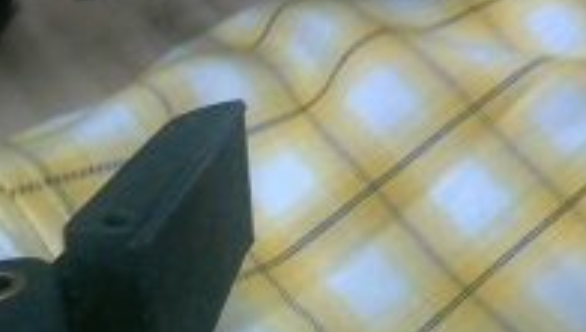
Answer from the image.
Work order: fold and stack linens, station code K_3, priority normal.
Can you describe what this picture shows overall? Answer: A yellow and white cloth with thin dark lines covers most of the view, with soft folds running through it. A dark gripper finger reaches in from the lower left. A blurry brownish-grey surface shows in the upper left corner.
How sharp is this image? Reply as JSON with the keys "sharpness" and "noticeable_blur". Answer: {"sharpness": "low", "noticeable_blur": true}
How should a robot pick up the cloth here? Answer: Pinch a fold gently and lift slowly.
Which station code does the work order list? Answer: K_3
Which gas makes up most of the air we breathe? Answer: Nitrogen
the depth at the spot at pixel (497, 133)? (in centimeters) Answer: Looks like 18.7 cm.
